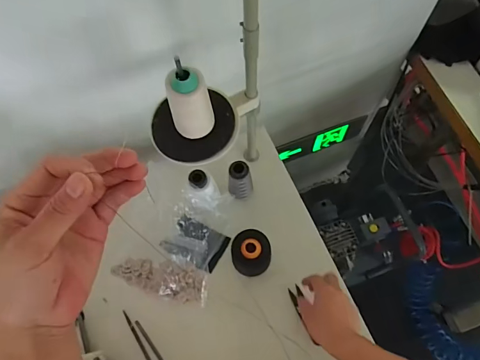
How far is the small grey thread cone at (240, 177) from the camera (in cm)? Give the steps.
Edges: (240, 160), (240, 199)
Actual size ~ 6.8 cm
Size in the image = 199 - 160 = 39 px
Focal length ~ 360 px
Distance = focal length * actual size / size in the image = 360 * 6.8 / 39 = 62.8 cm
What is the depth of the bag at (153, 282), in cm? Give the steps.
Edges: (111, 267), (207, 293)
Actual size ~ 17.1 cm
Size in the image = sqrt((207 - 111)**2 + (293 - 267)**2) = 99 px
Distance = focal length * actual size / size in the image = 360 * 17.1 / 99 = 62.2 cm
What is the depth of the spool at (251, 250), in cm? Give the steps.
Edges: (251, 228), (251, 276)
Actual size ~ 7.8 cm
Size in the image = 276 - 228 = 48 px
Distance = focal length * actual size / size in the image = 360 * 7.8 / 48 = 58.5 cm
